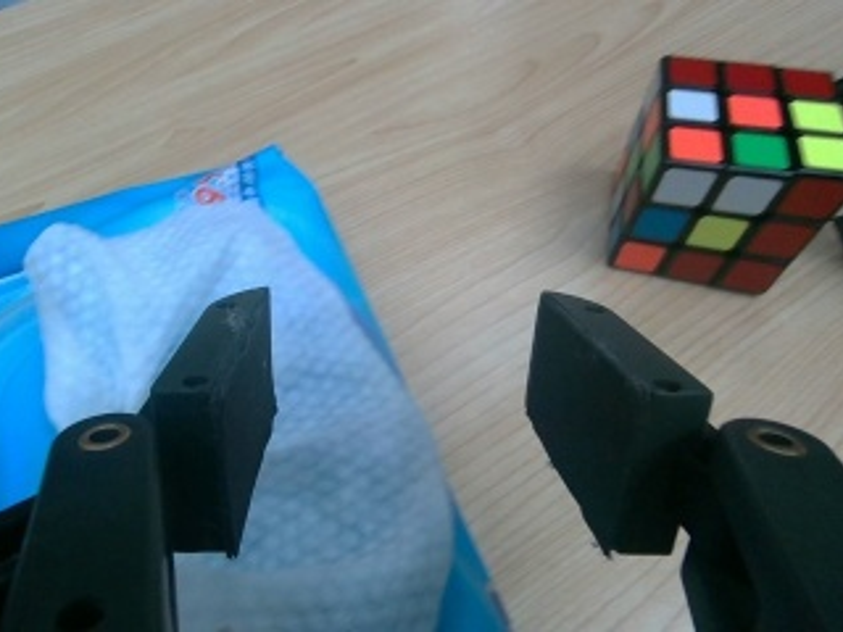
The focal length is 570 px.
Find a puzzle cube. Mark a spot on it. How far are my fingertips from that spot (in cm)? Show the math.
Where the fingertips would meet: at (399, 354), depth ≈ 11.4 cm
Puzzle cube: at (738, 175), depth ≈ 17.3 cm
Ahead = object depth − fingertip depth = 17.3 − 11.4 = 5.9 cm
Right of the fingertips ≈ 10.9 cm
Down from the fingertips ≈ -5.1 cm
Straight-line distance = √(ahead² + right² + down²) = √(5.9² + 10.9² + (-5.1)²) = 13.4 cm
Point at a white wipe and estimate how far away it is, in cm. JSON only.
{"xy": [341, 567], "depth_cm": 10.7}
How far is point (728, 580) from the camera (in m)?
0.064
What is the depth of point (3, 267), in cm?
15.4
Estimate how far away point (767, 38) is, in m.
0.294
